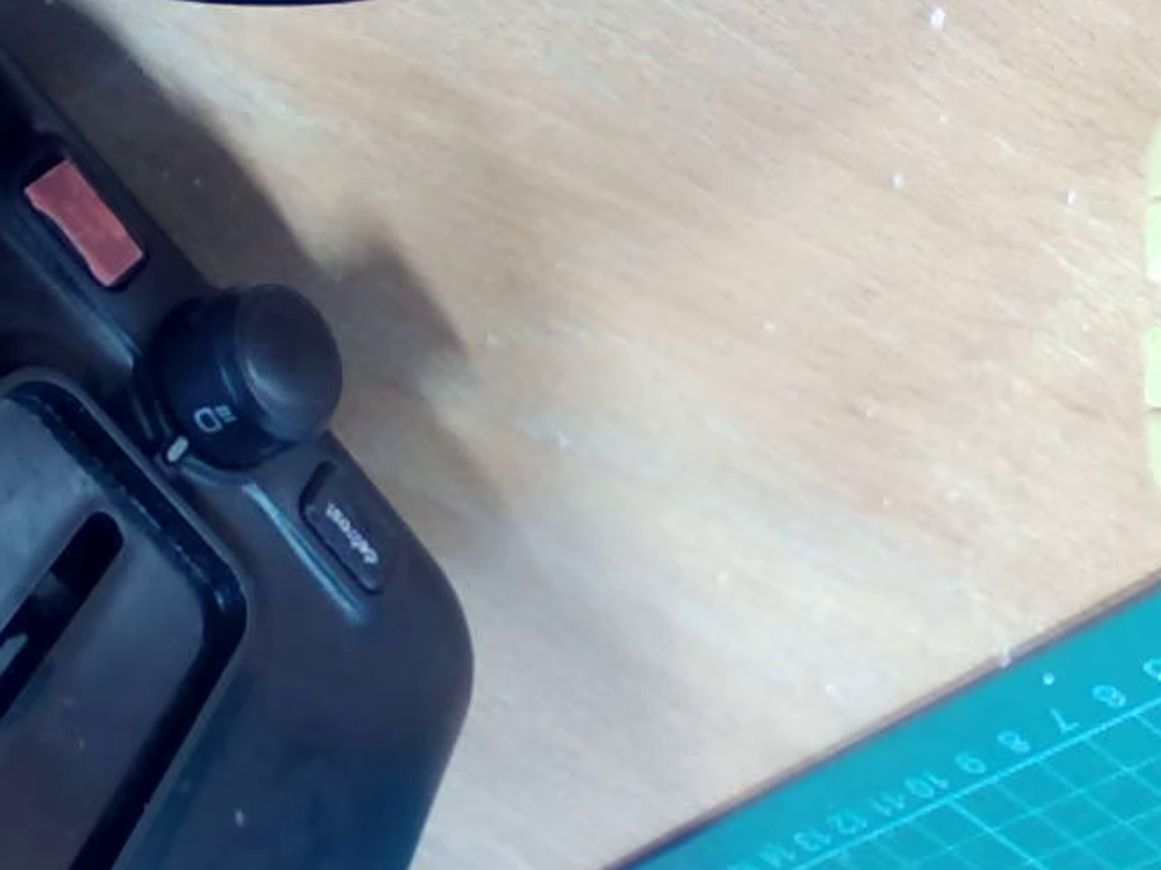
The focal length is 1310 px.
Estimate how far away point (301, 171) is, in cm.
28.9
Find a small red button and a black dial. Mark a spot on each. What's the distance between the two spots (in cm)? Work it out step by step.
Small red button: pixel (64, 196), depth ≈ 24.3 cm
Black dial: pixel (237, 369), depth ≈ 24.1 cm
Difference across the image ≈ 4.5 cm
Depth difference = 24.3 - 24.1 = 0.2 cm
Straight-line distance = √(difference across the image² + depth difference²) = √(4.5² + 0.2²) = 4.5 cm
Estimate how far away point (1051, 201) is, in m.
0.235
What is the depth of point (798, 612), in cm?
31.1
